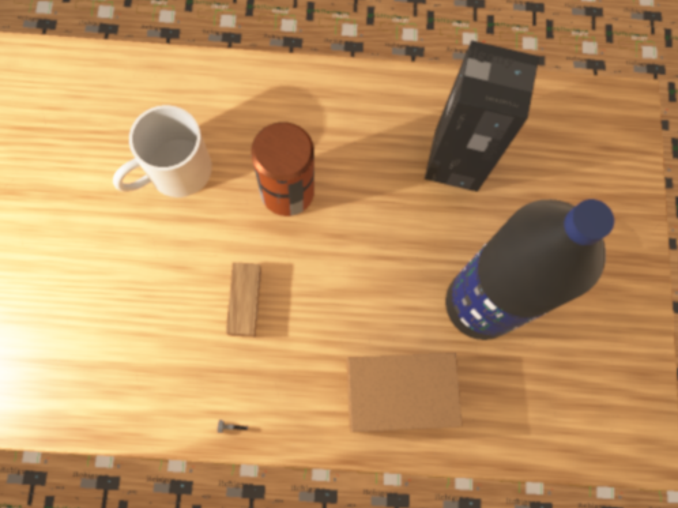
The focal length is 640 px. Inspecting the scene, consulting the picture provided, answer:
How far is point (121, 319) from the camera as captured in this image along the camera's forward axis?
73.5cm

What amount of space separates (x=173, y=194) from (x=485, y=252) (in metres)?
0.38

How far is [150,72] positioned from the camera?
2.689 feet

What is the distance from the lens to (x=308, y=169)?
66.9 centimetres

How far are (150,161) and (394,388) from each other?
0.40 meters

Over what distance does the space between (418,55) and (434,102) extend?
3.343 feet

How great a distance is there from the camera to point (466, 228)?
780 millimetres

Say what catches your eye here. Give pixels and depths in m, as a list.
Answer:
- bottle (530,267): 0.507 m
- box (403,392): 0.687 m
- block (244,300): 0.722 m
- mug (166,147): 0.789 m

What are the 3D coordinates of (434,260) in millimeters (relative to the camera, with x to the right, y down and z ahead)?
(115, 8, 767)

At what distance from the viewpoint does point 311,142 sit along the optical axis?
67.1 cm

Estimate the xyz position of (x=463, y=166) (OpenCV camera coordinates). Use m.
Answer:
(0.142, -0.099, 0.735)

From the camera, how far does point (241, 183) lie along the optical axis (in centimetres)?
78.5

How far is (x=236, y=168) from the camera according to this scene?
790mm

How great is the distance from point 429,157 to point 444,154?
7.5 centimetres

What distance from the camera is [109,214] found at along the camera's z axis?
76.8cm
